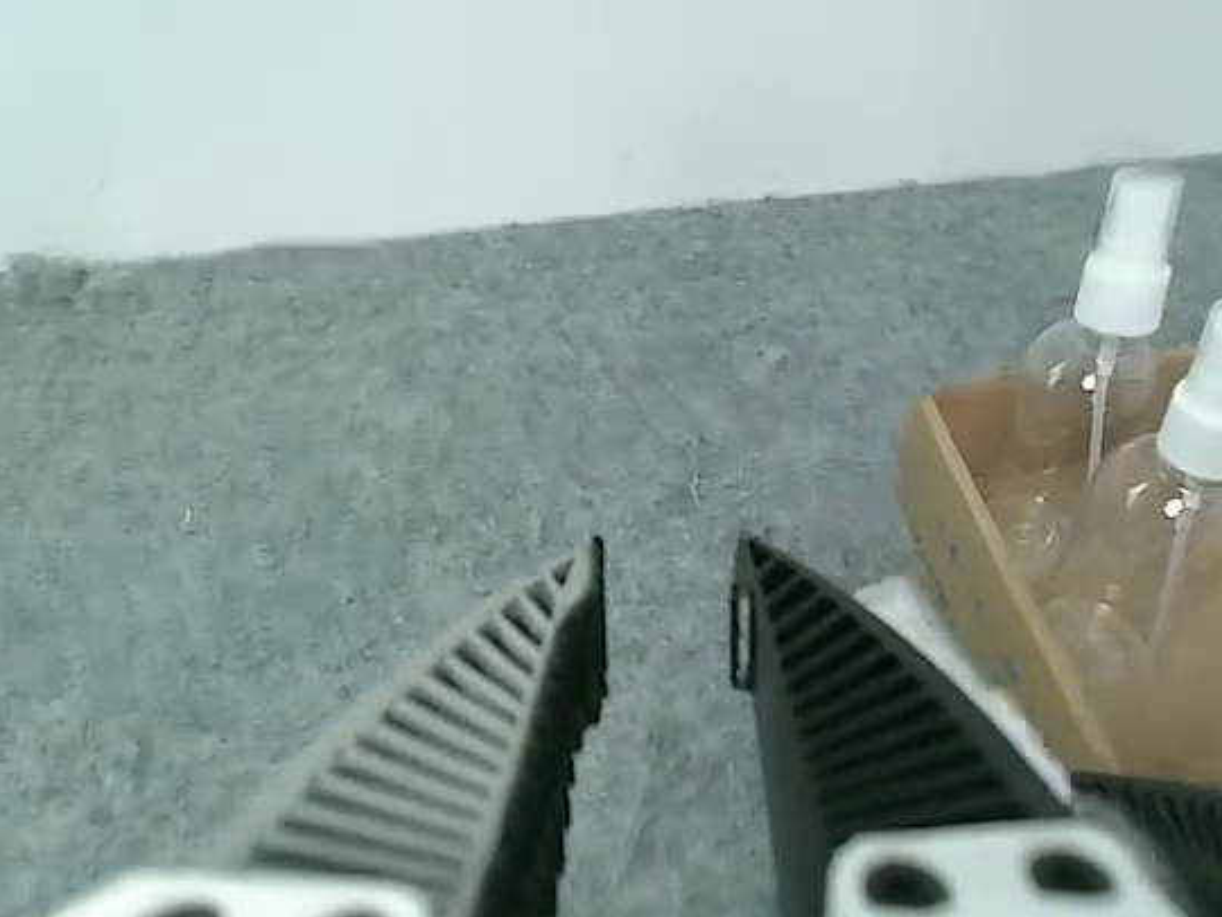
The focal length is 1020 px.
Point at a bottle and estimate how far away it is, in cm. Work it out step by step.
Location: (1087, 371)
Endpoints: (1034, 342), (1152, 402)
Apparent size = sqrt((1152 - 1034)^2 + (402 - 342)^2) = 132 px
True size ≈ 3.5 cm
Depth = focal length * true size / apparent size = 1020 * 3.5 / 132 = 27.0 cm
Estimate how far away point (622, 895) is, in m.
0.26
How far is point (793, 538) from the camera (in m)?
0.33
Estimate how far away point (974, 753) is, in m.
0.09
